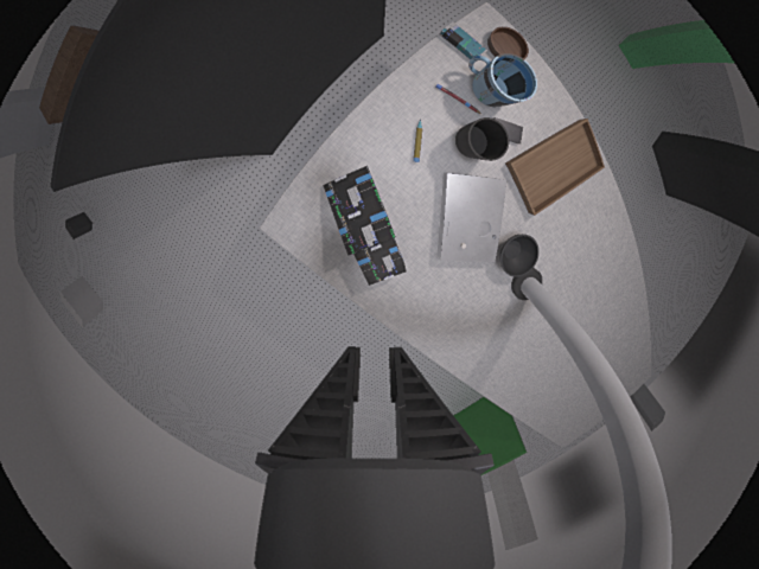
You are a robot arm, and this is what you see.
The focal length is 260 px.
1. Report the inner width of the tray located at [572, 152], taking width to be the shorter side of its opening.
12.1 centimeters
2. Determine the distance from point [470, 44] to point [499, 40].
8.8 centimeters
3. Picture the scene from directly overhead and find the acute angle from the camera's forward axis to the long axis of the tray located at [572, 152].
55°
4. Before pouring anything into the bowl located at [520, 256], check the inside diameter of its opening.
9.6 centimeters
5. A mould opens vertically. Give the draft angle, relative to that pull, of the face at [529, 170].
90°
